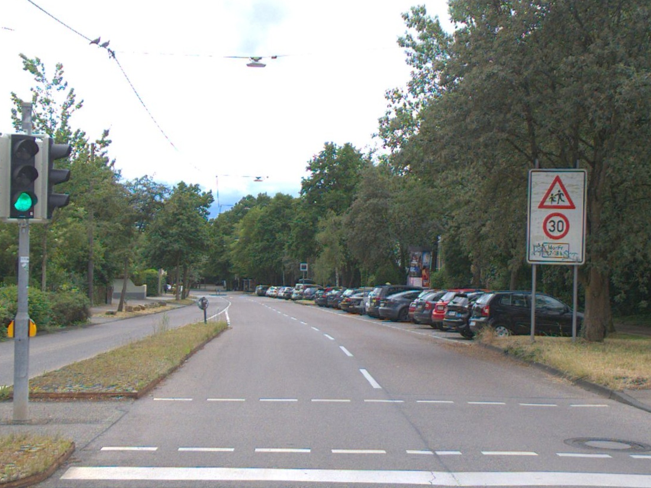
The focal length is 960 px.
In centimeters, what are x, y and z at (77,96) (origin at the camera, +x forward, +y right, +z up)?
(3188, -826, 470)

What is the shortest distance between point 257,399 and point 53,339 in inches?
560

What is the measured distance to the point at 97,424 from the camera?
33.4 ft

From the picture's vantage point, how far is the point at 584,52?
2016 cm

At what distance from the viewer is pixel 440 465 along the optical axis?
319 inches

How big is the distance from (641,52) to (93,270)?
136 ft

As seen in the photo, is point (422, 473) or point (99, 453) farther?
point (99, 453)

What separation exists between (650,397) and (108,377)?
7641mm

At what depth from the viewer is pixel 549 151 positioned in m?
24.6

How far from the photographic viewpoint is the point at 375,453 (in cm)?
855

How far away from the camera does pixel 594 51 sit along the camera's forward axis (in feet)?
62.0

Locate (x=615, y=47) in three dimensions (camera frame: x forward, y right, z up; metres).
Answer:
(18.63, 5.59, 3.63)

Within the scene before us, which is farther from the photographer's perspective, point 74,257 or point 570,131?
point 74,257

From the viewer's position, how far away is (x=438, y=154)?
22440 mm

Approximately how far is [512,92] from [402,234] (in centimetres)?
4279

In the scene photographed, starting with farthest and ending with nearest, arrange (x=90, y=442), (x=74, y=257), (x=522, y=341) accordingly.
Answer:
(x=74, y=257) > (x=522, y=341) > (x=90, y=442)

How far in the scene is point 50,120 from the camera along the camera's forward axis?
31.2 metres

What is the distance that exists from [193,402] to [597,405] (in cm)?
533

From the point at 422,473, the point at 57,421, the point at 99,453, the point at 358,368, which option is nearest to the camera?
the point at 422,473

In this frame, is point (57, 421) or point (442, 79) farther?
point (442, 79)

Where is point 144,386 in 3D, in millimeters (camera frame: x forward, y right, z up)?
(12984, -2476, -1861)

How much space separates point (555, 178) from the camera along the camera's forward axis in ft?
69.7

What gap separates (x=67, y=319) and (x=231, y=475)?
2660cm
